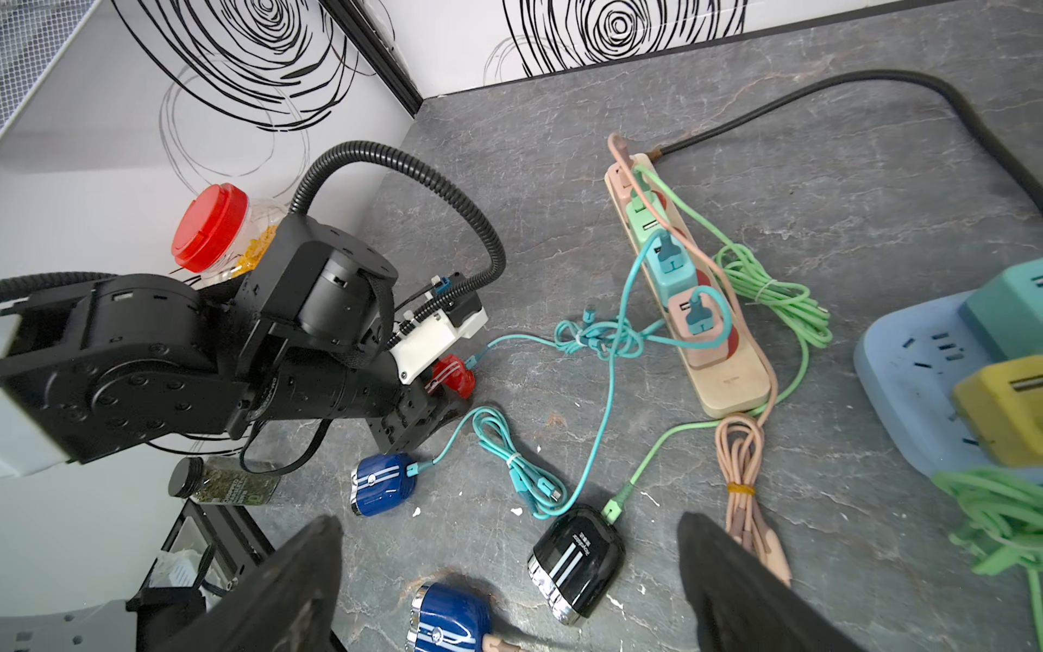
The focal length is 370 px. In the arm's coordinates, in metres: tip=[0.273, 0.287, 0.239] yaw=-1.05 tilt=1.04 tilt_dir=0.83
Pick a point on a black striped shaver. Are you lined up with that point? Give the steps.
Black striped shaver: at (576, 565)
Where the gripper would land, going straight down: (655, 537)
Offset right in the image ≈ -0.052 m
Offset up in the image ≈ -0.017 m
Image right, in the arm's axes = (cos(yaw), sin(yaw)) = (cos(-1.05), sin(-1.05)) = (0.498, -0.867)
Image up, in the arm's axes = (-sin(yaw), cos(yaw)) = (0.867, 0.498)
Move = offset right · image right + offset up · image up = -0.052 · (0.498, -0.867) + (-0.017) · (0.867, 0.498) = (-0.041, 0.037) m
Target = tip + move = (0.273, 0.287) + (-0.041, 0.037) = (0.232, 0.324) m
Length of the move = √((-0.041)² + 0.037²) = 0.055 m
Lined up (within 0.02 m)? 0.055 ≥ 0.02, so no
